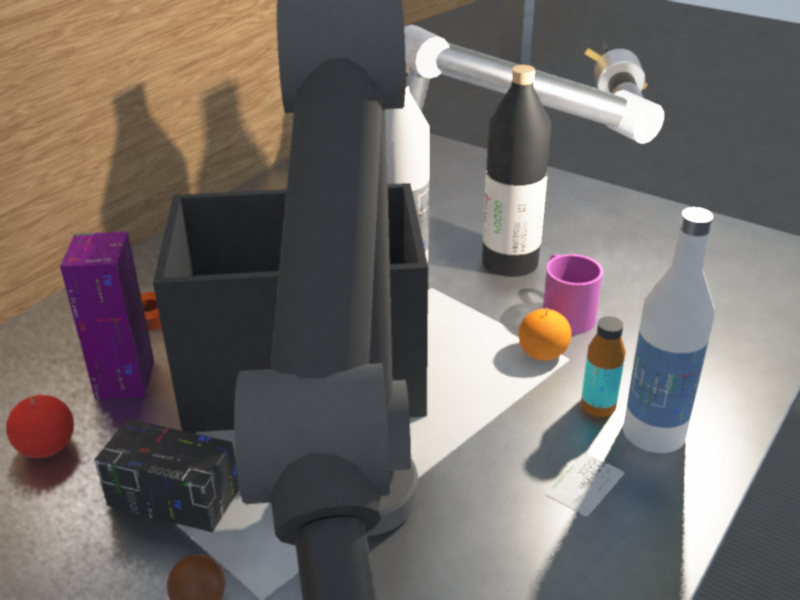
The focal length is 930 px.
**Question:** Work out whether the card at (585, 484) or the mug at (573, 296) is the more distant one.
**Answer:** The more distant is the mug.

**Question:** is the bottle at (515, 179) behind the box at (108, 314) depth-wise
**Answer:** yes

**Question:** Give the depth of pixel (39, 456) relative to the camera. In centimetres, please.
**Answer:** Depth: 107.5cm.

**Question:** How far is pixel (477, 197) from where the picture was taken, in centimetres?
**Answer:** The camera is 161.0cm from pixel (477, 197).

**Question:** Is the camera more than 100cm away from pixel (314, 289)?
**Answer:** no

